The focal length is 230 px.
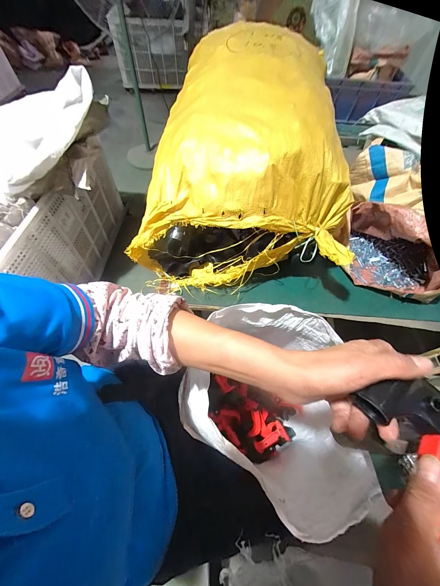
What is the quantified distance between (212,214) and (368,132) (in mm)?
514

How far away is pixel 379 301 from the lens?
0.480m

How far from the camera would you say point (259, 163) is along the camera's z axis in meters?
0.349

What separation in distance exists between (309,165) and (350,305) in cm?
29.5

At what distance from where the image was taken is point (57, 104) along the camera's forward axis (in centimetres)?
54.3

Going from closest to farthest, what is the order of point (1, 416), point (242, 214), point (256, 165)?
point (1, 416)
point (256, 165)
point (242, 214)

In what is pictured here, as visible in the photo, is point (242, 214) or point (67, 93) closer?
point (242, 214)

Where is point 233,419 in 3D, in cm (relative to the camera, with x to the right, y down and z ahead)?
(3.8, 35.3, 63.9)

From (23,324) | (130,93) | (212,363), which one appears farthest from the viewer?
(130,93)

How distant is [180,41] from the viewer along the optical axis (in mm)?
550

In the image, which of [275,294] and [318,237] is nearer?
[318,237]

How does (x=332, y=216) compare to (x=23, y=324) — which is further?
(x=332, y=216)

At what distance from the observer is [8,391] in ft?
0.578

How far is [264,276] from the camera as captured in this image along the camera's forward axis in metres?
0.523

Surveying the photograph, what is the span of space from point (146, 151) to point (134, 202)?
25.2cm

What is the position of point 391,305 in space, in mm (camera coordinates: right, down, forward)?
(356, 26, 476)

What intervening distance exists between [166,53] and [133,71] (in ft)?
0.510

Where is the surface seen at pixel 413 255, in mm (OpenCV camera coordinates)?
(430, -82, 509)

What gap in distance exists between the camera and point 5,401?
0.561 ft

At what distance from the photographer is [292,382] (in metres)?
0.201

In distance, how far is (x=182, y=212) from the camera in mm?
419

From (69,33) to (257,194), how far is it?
0.723 m

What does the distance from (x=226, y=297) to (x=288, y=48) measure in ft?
1.313
